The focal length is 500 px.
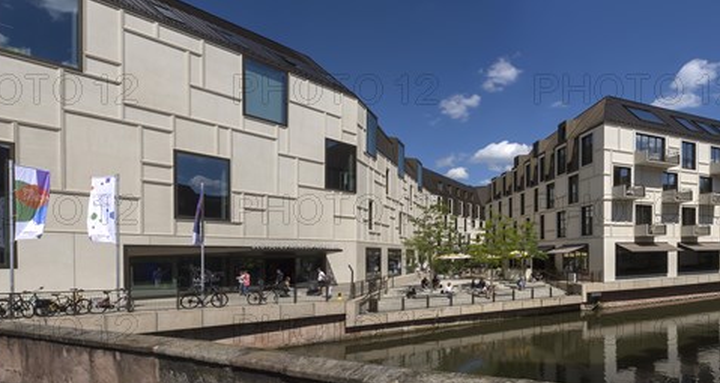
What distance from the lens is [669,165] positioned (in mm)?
39022

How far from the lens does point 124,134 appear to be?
21.7 meters

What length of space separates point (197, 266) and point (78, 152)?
7502 mm

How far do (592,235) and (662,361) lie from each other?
1947cm

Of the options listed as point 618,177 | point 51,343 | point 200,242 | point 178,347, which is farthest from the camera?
point 618,177

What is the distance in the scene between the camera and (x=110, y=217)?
15.1 m

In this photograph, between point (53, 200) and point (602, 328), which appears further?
point (602, 328)

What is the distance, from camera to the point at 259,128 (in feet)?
89.4

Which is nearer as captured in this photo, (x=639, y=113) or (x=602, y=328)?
(x=602, y=328)

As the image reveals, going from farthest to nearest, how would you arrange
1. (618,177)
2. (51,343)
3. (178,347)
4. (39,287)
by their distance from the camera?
(618,177), (39,287), (51,343), (178,347)

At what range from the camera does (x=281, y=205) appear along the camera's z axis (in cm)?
2802

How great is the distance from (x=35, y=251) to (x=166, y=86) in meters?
8.96

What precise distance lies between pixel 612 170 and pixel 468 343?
2180cm

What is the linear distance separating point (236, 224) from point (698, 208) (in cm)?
3837

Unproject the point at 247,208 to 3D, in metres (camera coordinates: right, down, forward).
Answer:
(-5.88, 0.86, 26.33)

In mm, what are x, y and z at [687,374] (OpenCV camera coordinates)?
(12115, 6775, 17924)

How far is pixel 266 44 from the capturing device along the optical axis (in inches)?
1426

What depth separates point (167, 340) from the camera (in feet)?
15.0

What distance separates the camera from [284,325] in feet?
68.3

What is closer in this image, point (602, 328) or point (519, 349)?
point (519, 349)

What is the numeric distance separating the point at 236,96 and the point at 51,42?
8526 millimetres

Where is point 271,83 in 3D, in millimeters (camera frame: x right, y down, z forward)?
(-4951, -6079, 28149)

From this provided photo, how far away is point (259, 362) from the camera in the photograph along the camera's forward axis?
150 inches
